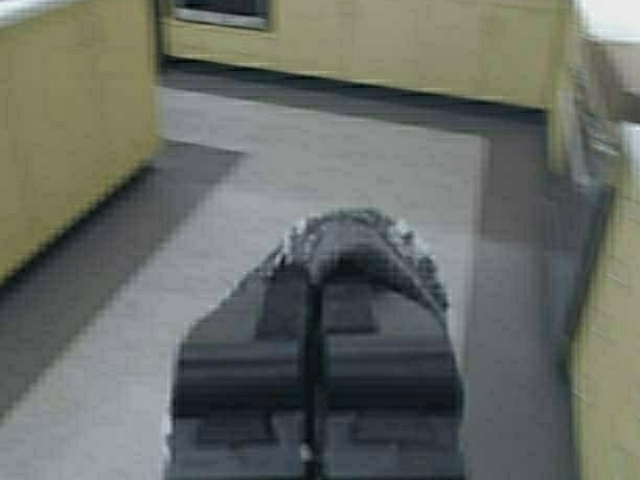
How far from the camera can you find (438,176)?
2.917 meters

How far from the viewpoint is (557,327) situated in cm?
186.1

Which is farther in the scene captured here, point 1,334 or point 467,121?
point 467,121

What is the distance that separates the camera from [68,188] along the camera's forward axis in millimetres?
2295

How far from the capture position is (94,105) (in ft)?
7.679

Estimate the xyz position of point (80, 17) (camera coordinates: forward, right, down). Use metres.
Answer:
(2.157, -0.775, -0.722)

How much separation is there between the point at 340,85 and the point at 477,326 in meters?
2.233

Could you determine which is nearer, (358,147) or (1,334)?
(1,334)

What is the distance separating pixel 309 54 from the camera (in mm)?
3807

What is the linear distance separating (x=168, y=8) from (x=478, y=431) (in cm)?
318.5

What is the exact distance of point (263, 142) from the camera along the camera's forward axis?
124.13 inches

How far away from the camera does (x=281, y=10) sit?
373.8 centimetres

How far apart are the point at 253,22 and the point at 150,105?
134.0 cm

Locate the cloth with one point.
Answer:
[349, 244]

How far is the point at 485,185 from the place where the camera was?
2.843 meters

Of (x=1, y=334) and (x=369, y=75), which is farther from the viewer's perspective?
(x=369, y=75)

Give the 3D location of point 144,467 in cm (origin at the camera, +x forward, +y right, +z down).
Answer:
(156.5, -40.5, 52.8)

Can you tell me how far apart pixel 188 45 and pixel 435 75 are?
148.5 cm
